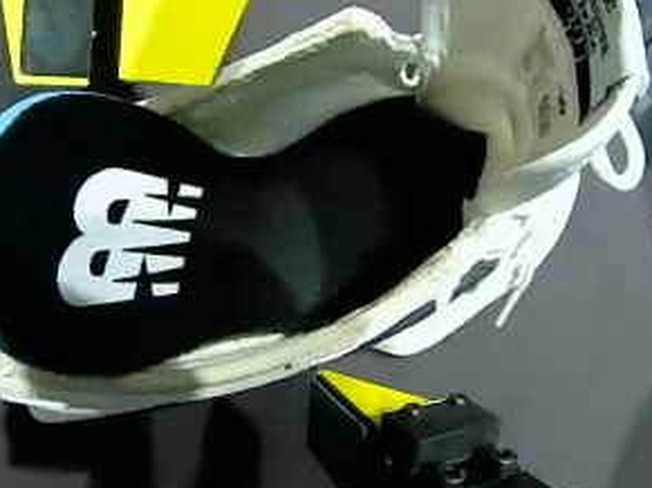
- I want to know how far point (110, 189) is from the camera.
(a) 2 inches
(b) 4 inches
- (b)
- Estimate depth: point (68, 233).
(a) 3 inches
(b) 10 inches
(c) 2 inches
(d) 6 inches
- (a)
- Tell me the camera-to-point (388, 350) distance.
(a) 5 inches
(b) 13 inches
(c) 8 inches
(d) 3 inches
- (c)
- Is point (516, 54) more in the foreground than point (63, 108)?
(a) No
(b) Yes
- (a)
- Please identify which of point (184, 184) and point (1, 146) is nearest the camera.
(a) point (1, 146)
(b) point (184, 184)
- (a)
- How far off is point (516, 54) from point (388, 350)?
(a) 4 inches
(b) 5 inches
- (b)
